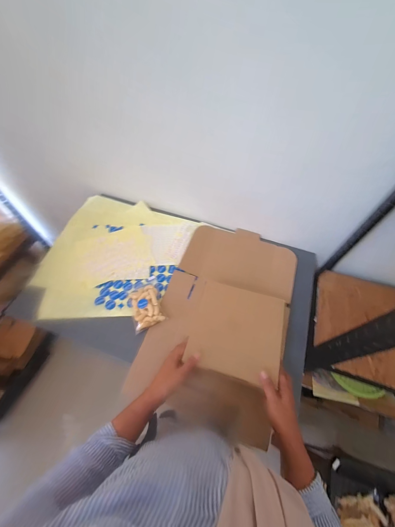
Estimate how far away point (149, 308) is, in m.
0.62
